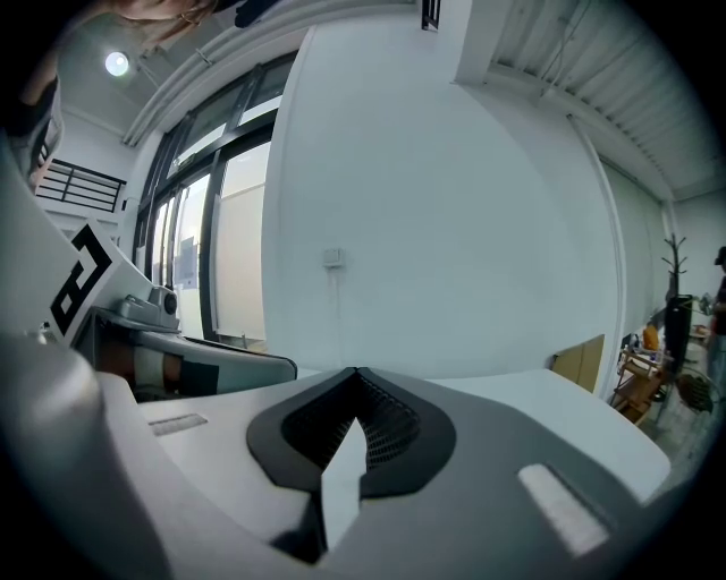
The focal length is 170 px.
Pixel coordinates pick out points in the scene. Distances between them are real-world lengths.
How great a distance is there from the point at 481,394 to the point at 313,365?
664 mm

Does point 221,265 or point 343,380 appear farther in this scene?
point 221,265

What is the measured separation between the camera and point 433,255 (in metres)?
0.640

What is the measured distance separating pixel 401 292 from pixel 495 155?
0.810m

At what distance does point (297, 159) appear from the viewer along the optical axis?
71.9 centimetres

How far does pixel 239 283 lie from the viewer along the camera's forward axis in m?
1.151

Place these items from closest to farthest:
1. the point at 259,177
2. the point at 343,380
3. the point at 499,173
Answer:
the point at 343,380, the point at 499,173, the point at 259,177

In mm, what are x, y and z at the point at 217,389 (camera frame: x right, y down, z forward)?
(-79, 58, 70)

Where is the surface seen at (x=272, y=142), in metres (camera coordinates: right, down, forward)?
(-0.497, -0.818, 0.740)

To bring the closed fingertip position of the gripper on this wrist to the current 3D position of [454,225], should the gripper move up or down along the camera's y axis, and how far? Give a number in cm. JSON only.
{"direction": "up", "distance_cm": 29.5}

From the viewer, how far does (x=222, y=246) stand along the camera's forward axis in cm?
119.2

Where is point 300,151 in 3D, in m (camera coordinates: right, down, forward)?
(-0.308, -0.688, 0.716)

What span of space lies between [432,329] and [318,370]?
516 millimetres

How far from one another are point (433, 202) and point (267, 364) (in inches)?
29.77

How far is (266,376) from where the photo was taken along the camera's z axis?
3.55 inches

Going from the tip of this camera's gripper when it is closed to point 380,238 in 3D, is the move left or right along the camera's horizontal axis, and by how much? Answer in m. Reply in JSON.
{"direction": "right", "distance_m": 0.088}

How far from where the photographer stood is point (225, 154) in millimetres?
1146

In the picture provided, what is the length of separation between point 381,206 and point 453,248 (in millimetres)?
335

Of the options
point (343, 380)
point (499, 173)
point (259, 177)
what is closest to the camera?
point (343, 380)

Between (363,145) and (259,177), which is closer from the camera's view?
(363,145)

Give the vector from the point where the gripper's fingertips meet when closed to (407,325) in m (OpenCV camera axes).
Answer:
(0.196, 0.107, 0.558)

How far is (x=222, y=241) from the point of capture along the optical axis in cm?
119.3

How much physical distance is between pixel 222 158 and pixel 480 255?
2.192 m

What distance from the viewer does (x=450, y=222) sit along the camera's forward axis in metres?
0.624

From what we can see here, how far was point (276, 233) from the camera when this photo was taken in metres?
0.730

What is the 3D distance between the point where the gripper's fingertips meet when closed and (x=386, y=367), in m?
0.650

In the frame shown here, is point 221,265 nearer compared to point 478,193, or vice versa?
point 478,193
